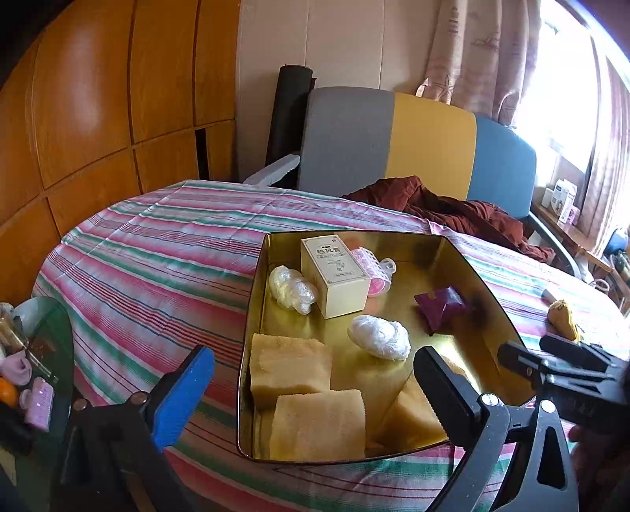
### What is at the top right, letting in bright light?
It is a window.

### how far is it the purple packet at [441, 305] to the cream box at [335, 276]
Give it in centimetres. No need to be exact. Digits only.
13

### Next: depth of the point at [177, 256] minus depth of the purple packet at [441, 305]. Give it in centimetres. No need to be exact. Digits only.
10

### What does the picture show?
A gold tray holding a small box, wrapped items and tan blocks sits on a cloth-covered table, with black gripper arms in front and a chair behind.

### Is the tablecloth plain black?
No, the tablecloth has multicoloured stripes.

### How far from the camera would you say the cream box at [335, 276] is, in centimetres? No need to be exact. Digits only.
25

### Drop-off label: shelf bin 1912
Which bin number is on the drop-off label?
The drop-off label says bin 1912.

